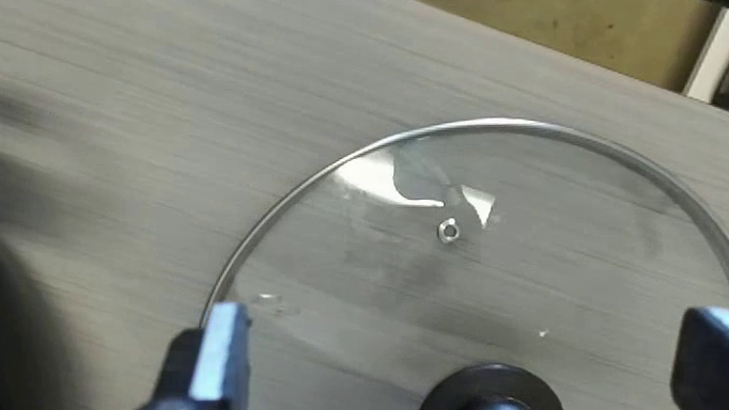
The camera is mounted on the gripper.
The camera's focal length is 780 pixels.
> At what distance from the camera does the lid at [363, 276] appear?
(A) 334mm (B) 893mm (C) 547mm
A
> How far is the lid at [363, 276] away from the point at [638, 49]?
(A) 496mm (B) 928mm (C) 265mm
B
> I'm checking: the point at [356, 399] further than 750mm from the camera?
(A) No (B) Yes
A
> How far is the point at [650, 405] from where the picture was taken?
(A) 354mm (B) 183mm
A
